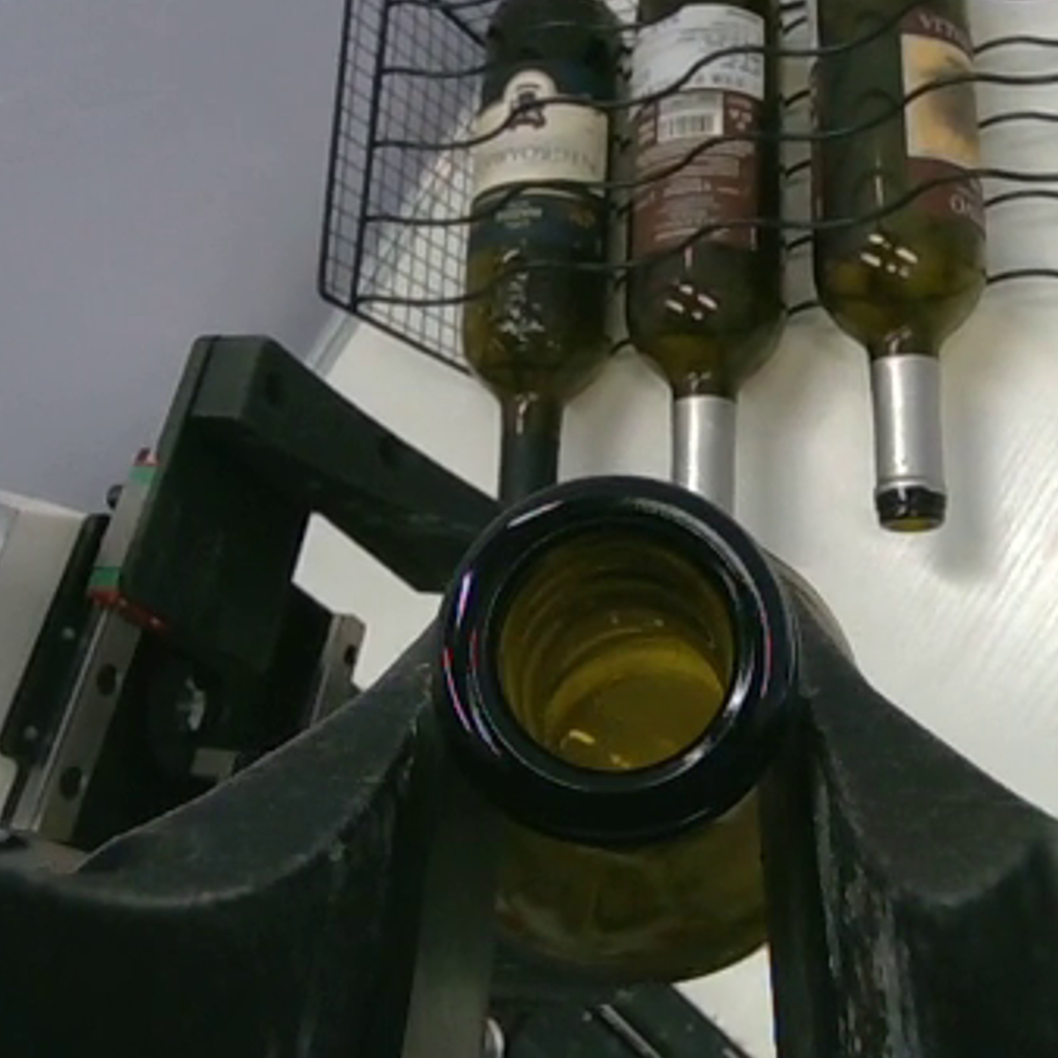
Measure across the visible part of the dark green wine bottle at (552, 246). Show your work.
True size: about 6.5 cm
Endpoints: (472, 242), (606, 249)
Apparent size = sqrt((606 - 472)^2 + (249 - 242)^2) = 134 px
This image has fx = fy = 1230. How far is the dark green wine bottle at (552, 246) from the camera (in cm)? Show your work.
Distance from the camera = focal length * true size / apparent size = 1230 * 6.5 / 134 = 59.7 cm
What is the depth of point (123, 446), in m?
0.71
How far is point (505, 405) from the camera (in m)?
0.59
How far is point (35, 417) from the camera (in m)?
0.67
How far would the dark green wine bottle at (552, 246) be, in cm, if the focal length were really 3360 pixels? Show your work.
Distance from the camera = focal length * true size / apparent size = 3360 * 6.5 / 134 = 163.0 cm
